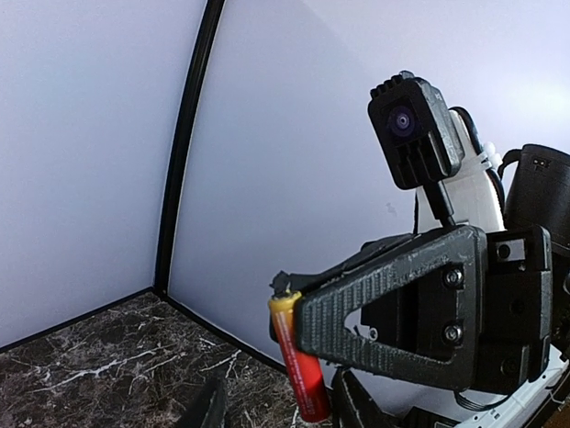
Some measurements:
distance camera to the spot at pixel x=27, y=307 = 46 centimeters.
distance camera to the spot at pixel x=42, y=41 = 35 centimeters.
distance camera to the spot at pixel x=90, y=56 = 44 centimeters.
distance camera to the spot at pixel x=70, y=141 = 48 centimeters.
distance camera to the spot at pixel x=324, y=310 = 9 centimeters.
